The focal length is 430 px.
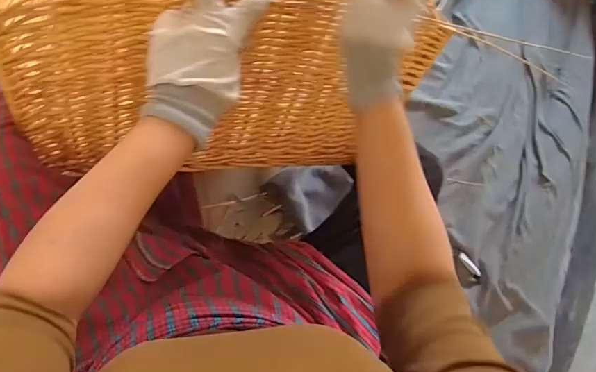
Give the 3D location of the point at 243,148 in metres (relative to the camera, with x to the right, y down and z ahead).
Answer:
(-0.080, -0.055, 0.630)

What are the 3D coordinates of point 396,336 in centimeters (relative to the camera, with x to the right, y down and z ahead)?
(9.2, 12.9, 35.5)

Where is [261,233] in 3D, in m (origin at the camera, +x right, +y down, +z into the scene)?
(-0.081, 0.105, 0.952)

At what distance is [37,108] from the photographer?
42.6 centimetres

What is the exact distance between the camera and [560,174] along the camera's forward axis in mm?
1171

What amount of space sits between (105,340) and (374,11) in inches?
17.85

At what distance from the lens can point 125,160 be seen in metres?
0.33

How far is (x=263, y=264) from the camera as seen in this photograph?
646mm

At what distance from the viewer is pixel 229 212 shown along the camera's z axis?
2.993ft

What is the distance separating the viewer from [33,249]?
0.972 ft

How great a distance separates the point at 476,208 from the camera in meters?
1.02

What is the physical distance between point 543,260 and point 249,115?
1.03m

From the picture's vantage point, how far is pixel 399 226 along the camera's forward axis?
1.264 feet

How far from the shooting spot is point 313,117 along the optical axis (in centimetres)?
61.4

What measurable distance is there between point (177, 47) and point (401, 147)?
0.713 ft
